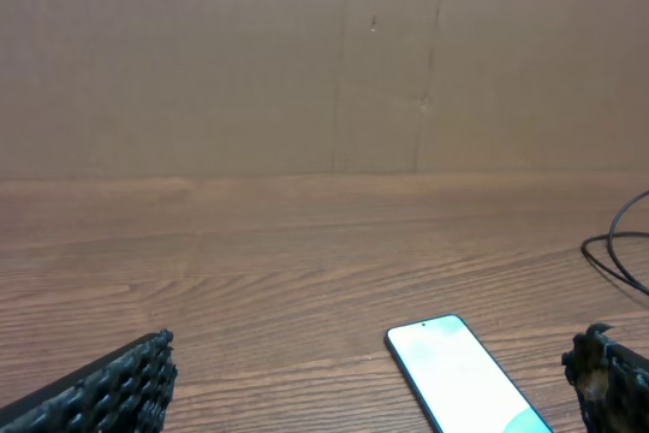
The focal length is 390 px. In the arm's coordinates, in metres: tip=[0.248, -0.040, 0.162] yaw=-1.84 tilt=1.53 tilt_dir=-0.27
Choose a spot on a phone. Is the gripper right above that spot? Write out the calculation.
Phone: pixel (457, 373)
Where the gripper would land: below the picture
Offset right in the picture ≈ 0.095 m
Offset up in the picture ≈ 0.144 m
Picture right, in the arm's axes = (cos(yaw), sin(yaw)) = (cos(-1.84), sin(-1.84)) = (-0.266, -0.964)
Picture up, in the arm's axes = (-sin(yaw), cos(yaw)) = (0.964, -0.266)
Move = offset right × picture right + offset up × picture up = 0.095 × (-0.266, -0.964) + 0.144 × (0.964, -0.266) = (0.114, -0.130) m
New position = tip + move = (0.248, -0.040) + (0.114, -0.130) = (0.362, -0.170) m
Length of the move = √(0.114² + (-0.130)²) = 0.173 m
Lined up (within 0.02 m)? 0.173 ≥ 0.02, so no
